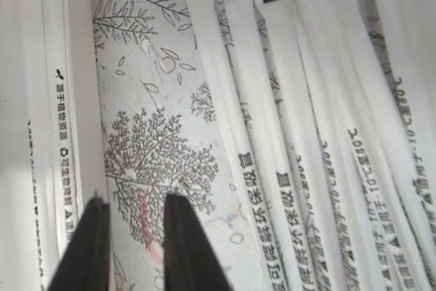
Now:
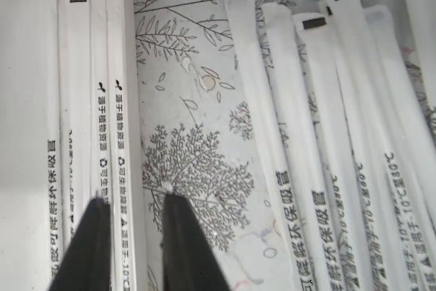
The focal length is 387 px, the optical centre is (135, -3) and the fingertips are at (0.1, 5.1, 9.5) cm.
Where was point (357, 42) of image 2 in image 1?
[316, 14]
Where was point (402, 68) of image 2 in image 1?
[366, 39]
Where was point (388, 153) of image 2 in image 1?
[351, 129]
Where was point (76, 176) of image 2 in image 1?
[38, 167]
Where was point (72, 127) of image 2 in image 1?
[31, 117]
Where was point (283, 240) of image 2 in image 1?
[249, 225]
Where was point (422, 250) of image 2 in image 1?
[390, 230]
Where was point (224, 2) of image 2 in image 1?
out of view
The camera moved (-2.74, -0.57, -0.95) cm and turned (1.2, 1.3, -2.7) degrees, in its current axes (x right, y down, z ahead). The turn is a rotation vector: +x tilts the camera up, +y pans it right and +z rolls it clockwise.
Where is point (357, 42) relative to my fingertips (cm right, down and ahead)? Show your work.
In image 1: (316, 14)
Lens distortion: small
Without the rotation = (316, 14) rotated by (-1.2, -1.3, 2.7) degrees = (304, 30)
Parallax in x = 304 - 357 = -53 px
Pixels from centre = 304 - 135 = 169 px
Depth = (focal length * move right - pixels from centre * move ahead) / parallax = (387 * (-2.74) - 169 * (-0.95)) / (-53) = (-1060.38 - (-160.55)) / (-53) = -899.83 / (-53) = 17.0 cm
Right of the camera = (x - centre x) * depth / focal length = (357 - 135) * 17.0 / 387 = 9.8 cm
Down from the camera = (y - centre y) * depth / focal length = (42 - (-3)) * 17.0 / 387 = 2.0 cm
Offset = (right, down, depth) - fingertips = (9.8, 2.0, 17.0) - (0.1, 5.1, 9.5) = (9.7, -3.1, 7.5) cm
Between the fingers? no
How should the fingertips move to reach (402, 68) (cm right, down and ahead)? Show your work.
In image 1: (366, 39)
Lens distortion: small
Without the rotation = (366, 39) rotated by (-1.2, -1.3, 2.7) degrees = (352, 57)
Parallax in x = 352 - 402 = -50 px
Pixels from centre = 352 - 135 = 217 px
Depth = (focal length * move right - pixels from centre * move ahead) / parallax = (387 * (-2.74) - 217 * (-0.95)) / (-50) = (-1060.38 - (-206.15)) / (-50) = -854.23 / (-50) = 17.1 cm
Right of the camera ~ 11.8 cm
Down from the camera ~ 2.9 cm
Offset = (right, down, depth) - fingertips = (11.8, 2.9, 17.1) - (0.1, 5.1, 9.5) = (11.7, -2.2, 7.6) cm
Between the fingers? no
